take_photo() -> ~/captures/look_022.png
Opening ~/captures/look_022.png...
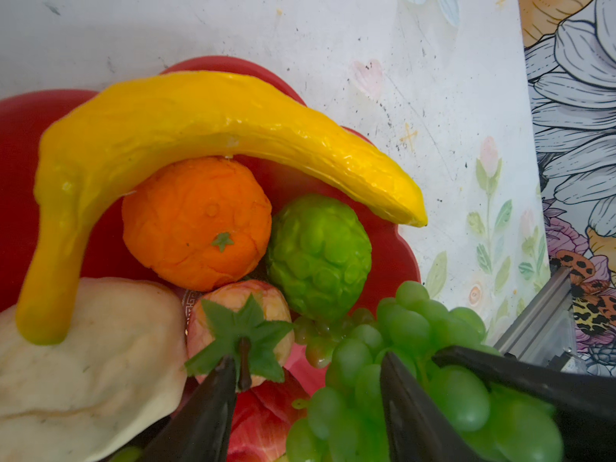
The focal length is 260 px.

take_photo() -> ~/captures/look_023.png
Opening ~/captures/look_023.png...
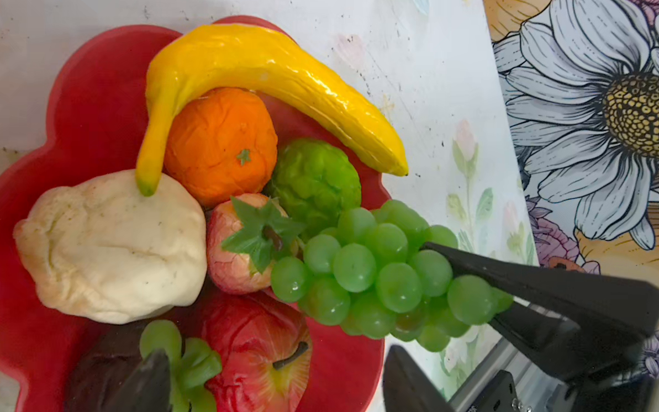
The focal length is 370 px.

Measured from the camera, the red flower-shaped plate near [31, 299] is 15 centimetres away.
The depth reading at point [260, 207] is 19 centimetres.
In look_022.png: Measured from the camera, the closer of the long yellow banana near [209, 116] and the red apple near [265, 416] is the long yellow banana.
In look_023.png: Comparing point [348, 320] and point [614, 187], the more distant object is point [614, 187].
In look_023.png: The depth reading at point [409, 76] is 40 centimetres.
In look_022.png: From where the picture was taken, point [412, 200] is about 15 centimetres away.
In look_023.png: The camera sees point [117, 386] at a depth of 15 centimetres.
